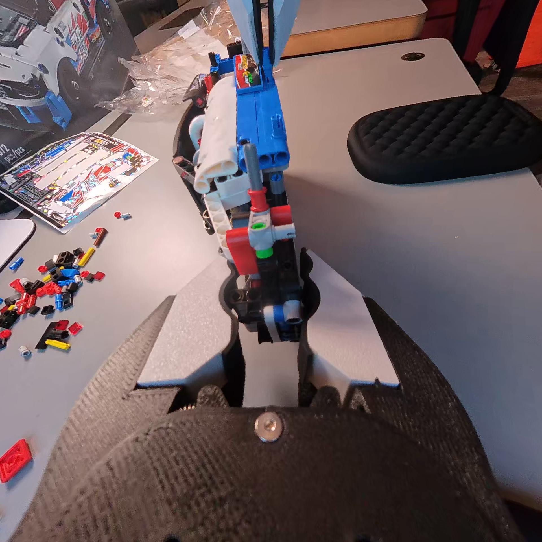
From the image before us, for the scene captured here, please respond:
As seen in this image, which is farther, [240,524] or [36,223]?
[36,223]

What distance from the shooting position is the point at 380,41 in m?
0.445

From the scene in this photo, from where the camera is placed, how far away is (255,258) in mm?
90

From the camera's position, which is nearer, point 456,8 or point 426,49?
point 426,49

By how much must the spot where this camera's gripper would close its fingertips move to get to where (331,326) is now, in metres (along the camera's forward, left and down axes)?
(-0.073, -0.021, 0.034)

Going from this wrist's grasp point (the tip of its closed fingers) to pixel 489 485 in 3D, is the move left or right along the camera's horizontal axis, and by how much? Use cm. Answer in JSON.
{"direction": "right", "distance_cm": 4.4}

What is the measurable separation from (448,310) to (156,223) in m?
0.293

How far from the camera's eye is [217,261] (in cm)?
11.6

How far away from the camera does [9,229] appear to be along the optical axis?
297 millimetres

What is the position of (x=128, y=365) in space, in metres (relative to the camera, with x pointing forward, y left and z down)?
(0.067, 0.042, 0.028)

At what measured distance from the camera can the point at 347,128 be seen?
30.8 centimetres

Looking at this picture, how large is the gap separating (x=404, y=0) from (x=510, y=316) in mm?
675

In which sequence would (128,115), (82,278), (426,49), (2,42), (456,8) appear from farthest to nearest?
1. (456,8)
2. (128,115)
3. (426,49)
4. (2,42)
5. (82,278)

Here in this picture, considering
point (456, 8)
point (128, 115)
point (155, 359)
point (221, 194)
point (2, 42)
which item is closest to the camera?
point (155, 359)

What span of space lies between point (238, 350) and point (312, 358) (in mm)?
105

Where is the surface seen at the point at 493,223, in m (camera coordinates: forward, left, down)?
(0.195, -0.191, -0.040)

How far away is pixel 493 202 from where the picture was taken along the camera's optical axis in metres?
0.207

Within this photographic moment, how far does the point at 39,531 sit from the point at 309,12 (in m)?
0.827

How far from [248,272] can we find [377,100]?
0.386 metres

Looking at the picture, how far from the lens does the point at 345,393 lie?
0.064m

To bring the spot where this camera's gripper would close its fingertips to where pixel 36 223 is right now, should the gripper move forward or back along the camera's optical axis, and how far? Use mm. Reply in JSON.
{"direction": "forward", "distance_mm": 150}

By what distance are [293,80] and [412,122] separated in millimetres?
269

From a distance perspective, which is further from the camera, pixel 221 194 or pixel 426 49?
pixel 426 49

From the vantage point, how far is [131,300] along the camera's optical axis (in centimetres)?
21.1

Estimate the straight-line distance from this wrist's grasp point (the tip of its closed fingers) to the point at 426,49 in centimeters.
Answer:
52.6

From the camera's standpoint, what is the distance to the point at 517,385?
13.4 cm

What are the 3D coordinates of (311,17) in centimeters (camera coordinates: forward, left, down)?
(50.7, -9.1, -56.6)
